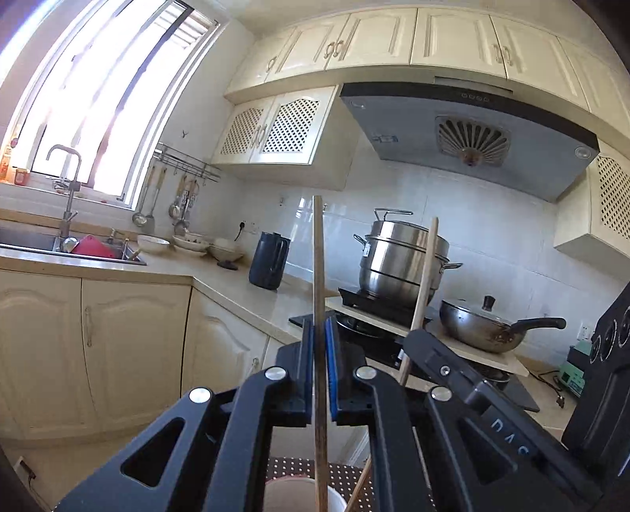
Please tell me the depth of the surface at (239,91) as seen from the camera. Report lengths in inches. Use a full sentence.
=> The distance between the lens and the surface at (239,91) is 45.5 inches.
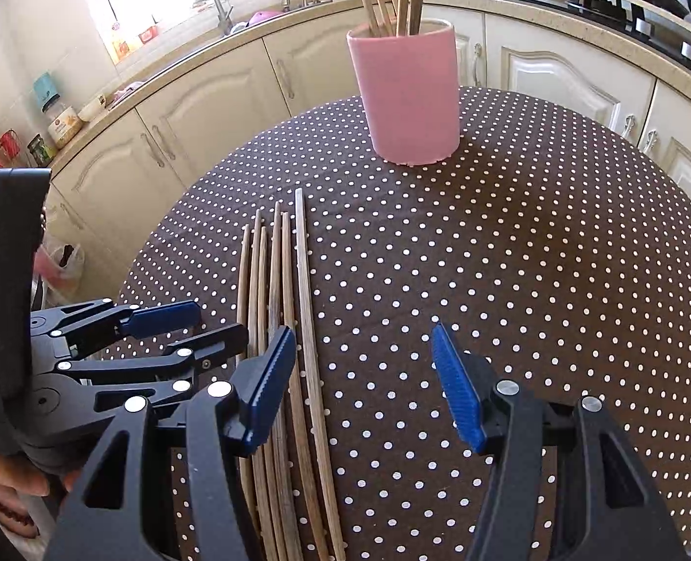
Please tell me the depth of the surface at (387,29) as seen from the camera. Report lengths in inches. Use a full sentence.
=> The distance between the lens and the surface at (387,29) is 6.9 inches.
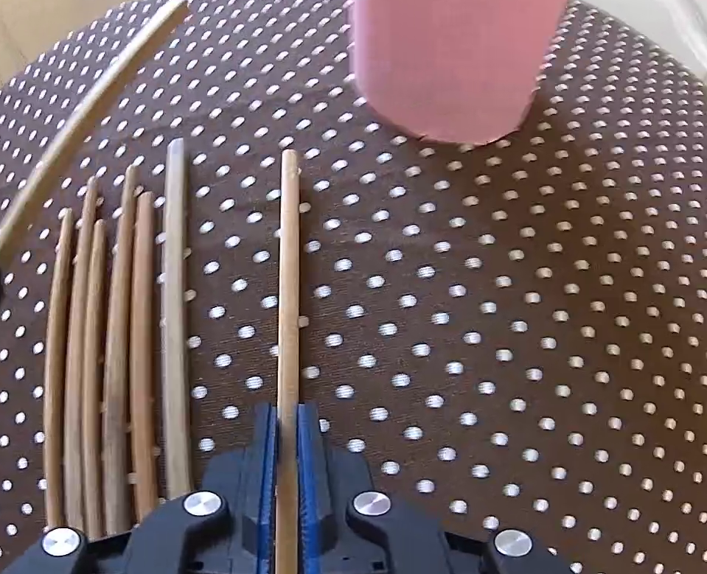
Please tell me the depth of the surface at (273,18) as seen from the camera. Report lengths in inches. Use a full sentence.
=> The distance between the lens and the surface at (273,18) is 7.8 inches.
